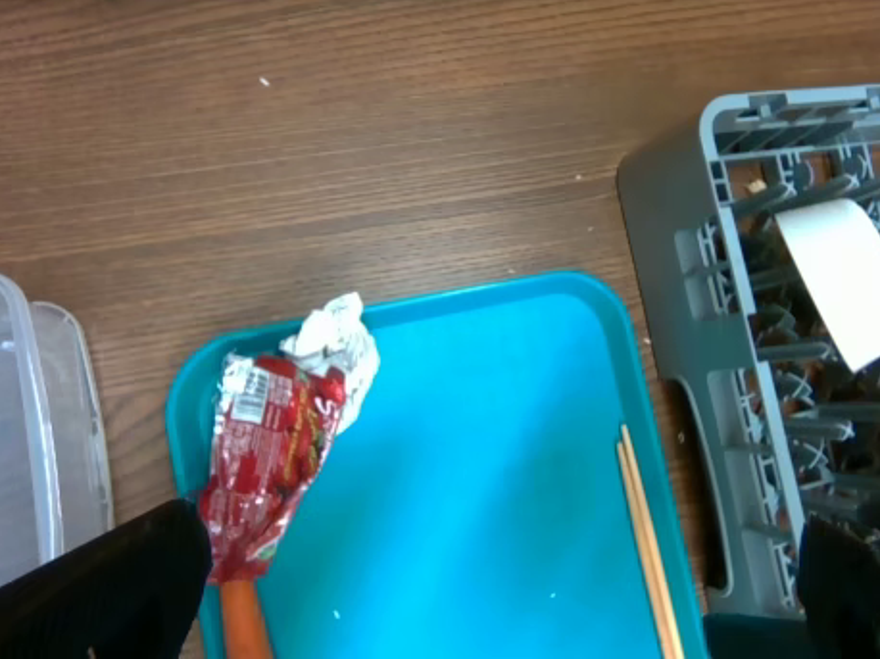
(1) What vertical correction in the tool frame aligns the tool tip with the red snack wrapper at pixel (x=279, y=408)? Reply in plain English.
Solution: Move the gripper 5.3 inches down.
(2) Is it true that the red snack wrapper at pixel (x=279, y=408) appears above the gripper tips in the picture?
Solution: Yes.
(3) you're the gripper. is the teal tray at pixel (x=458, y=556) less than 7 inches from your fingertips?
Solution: No
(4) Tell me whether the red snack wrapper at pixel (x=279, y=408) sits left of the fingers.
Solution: Yes
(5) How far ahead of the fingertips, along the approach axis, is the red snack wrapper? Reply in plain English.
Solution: Estimated 9.0 inches.
